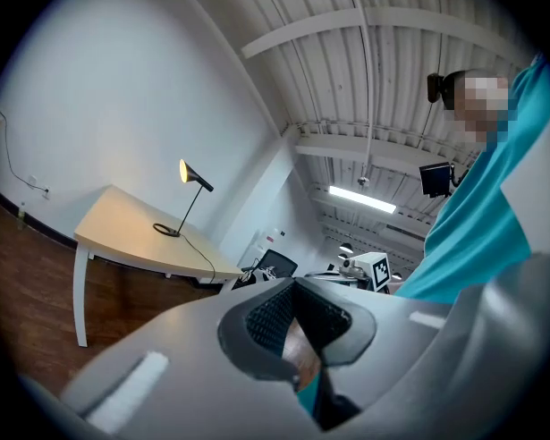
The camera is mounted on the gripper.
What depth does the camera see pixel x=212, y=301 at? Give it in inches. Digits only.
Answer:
2.8
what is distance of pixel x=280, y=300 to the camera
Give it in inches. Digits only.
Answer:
3.3
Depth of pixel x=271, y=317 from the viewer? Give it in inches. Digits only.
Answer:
3.0
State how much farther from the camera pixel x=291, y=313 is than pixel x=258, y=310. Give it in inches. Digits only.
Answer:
1.1
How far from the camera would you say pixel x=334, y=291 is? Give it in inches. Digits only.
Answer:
3.1
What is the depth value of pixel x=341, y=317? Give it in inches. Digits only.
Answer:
2.3
